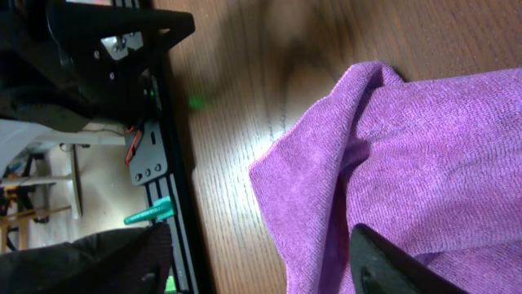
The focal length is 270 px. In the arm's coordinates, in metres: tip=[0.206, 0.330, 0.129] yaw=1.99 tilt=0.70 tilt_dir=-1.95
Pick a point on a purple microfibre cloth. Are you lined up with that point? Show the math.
Purple microfibre cloth: at (395, 159)
Where the gripper would land if it went straight down: (339, 201)
Gap right in the image ≈ 0.038 m
Gap up in the image ≈ 0.031 m
Image right, in the arm's axes = (cos(yaw), sin(yaw)) = (cos(1.99), sin(1.99)) = (-0.407, 0.913)
Image up, in the arm's axes = (-sin(yaw), cos(yaw)) = (-0.913, -0.407)
Move = gap right × image right + gap up × image up = 0.038 × (-0.407, 0.913) + 0.031 × (-0.913, -0.407) = (-0.044, 0.022) m
Target = tip + move = (0.206, 0.330) + (-0.044, 0.022) = (0.162, 0.352) m
Distance to move = √((-0.044)² + 0.022²) = 0.049 m
Lined up (within 0.02 m)? 0.049 ≥ 0.02, so no
